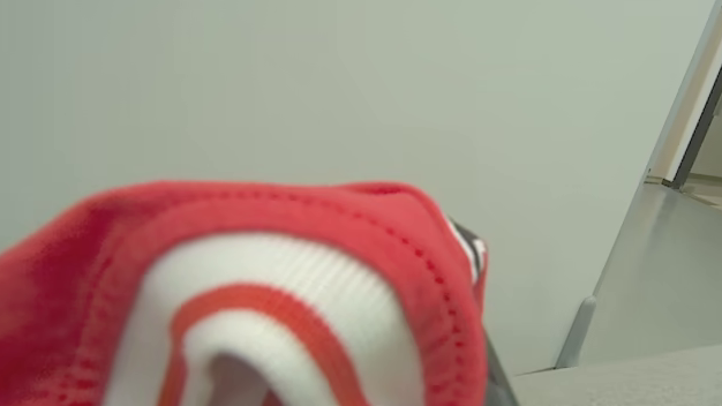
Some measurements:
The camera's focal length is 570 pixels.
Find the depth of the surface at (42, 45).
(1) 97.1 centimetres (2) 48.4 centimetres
(2)
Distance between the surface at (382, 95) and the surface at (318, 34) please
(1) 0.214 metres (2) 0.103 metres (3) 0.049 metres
(2)
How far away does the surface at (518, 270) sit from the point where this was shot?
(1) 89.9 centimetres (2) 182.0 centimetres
(1)
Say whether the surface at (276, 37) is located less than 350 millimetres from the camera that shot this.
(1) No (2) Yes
(1)
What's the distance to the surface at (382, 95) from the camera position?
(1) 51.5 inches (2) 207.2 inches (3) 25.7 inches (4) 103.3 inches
(3)
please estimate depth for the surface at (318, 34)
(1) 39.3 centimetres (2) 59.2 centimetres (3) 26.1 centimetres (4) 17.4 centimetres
(2)
